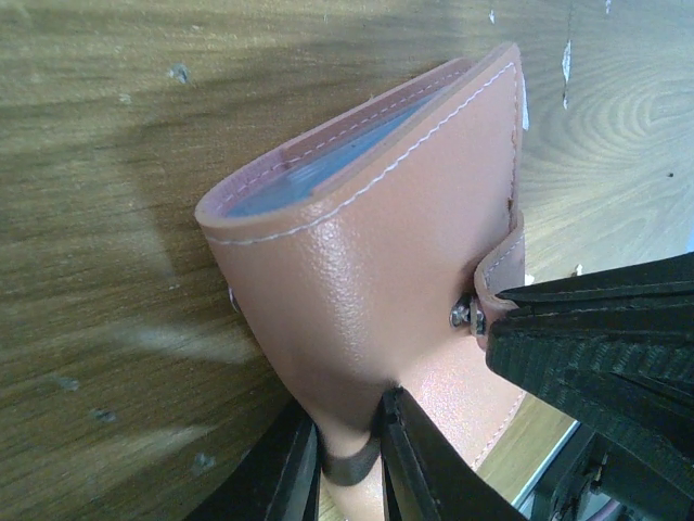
<question>How far is it from the fingertips to the card holder at (x=369, y=272) in millimeters? No need to be exact. Tell me briefly.</question>
<answer>I'd put it at 41 mm.</answer>
<question>How far is it from the fingertips to the blue card at (x=309, y=179) in millimeters? No need to be exact. Tell me briefly.</question>
<answer>I'd put it at 56 mm.</answer>
